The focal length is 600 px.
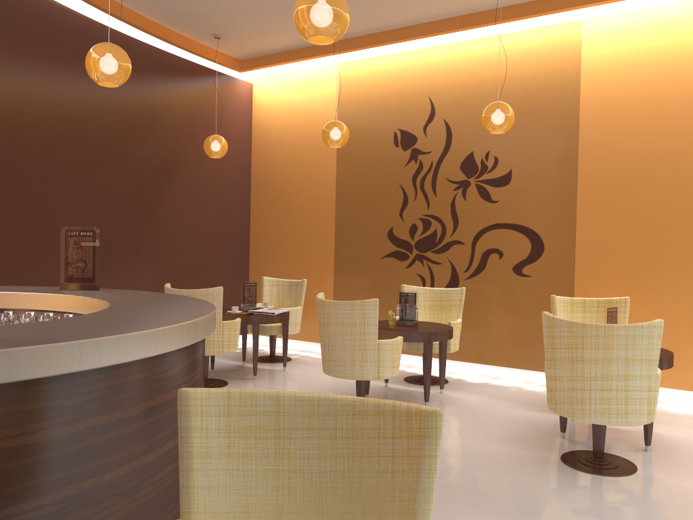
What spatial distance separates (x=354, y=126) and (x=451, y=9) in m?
2.00

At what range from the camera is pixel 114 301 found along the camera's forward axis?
3.19 metres

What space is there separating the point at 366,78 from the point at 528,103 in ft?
7.17

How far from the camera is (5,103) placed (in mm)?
5421

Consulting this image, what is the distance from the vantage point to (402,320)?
5.80m

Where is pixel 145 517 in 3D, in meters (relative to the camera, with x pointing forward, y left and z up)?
(2.27, 0.76, -0.97)

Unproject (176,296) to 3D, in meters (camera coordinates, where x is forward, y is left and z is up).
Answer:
(3.61, 1.02, -0.22)

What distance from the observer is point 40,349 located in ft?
5.94

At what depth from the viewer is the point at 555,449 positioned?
14.1 ft

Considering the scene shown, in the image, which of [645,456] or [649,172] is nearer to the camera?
[645,456]

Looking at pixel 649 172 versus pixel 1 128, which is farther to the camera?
pixel 649 172

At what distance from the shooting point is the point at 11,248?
18.2 feet

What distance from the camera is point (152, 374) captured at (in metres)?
2.28

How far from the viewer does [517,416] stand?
5.15 metres

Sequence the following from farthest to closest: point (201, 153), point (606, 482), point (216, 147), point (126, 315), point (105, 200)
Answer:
point (201, 153), point (216, 147), point (105, 200), point (606, 482), point (126, 315)

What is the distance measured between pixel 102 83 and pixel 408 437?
3.67 meters

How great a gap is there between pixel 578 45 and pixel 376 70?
2.48m

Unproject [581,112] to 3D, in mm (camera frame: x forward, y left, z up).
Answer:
(6350, -2488, 1557)

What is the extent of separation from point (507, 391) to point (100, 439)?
4.76 meters

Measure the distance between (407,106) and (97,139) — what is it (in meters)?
3.64

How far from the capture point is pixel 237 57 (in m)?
8.28

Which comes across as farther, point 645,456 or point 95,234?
point 645,456

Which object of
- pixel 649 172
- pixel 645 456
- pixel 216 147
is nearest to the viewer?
pixel 645 456
